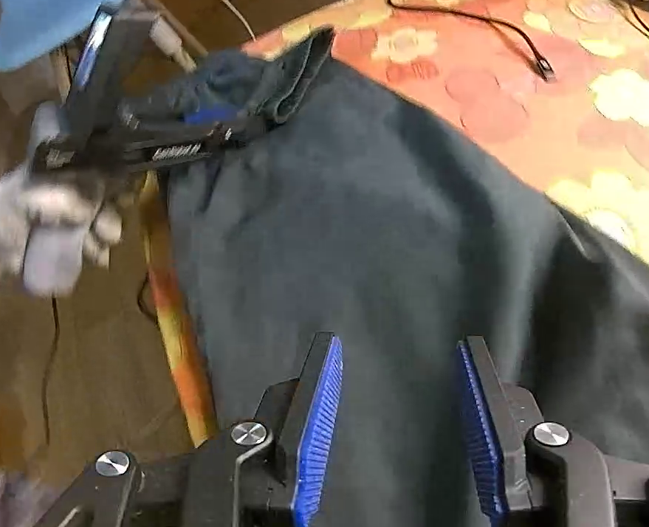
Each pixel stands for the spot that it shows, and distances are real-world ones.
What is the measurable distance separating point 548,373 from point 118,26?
0.290 metres

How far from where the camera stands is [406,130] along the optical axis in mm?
299

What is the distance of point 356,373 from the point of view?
215mm

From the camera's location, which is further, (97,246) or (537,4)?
(537,4)

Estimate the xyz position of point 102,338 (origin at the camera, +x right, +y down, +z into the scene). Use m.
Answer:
(-0.459, 0.156, 0.857)

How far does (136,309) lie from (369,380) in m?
0.770

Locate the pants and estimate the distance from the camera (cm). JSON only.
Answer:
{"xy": [464, 239], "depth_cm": 24.1}

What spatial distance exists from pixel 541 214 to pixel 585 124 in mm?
101

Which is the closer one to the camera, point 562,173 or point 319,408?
point 319,408

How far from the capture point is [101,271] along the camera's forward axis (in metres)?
0.947

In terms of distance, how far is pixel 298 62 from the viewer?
0.371 m

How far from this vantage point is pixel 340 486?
19.0 centimetres

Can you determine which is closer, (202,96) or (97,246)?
(97,246)

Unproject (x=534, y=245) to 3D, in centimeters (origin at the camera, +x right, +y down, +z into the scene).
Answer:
(11.2, -0.9, 22.8)

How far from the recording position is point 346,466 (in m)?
0.195

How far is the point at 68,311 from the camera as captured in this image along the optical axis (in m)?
0.922

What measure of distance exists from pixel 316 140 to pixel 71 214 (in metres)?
0.174

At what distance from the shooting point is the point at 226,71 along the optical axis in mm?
392
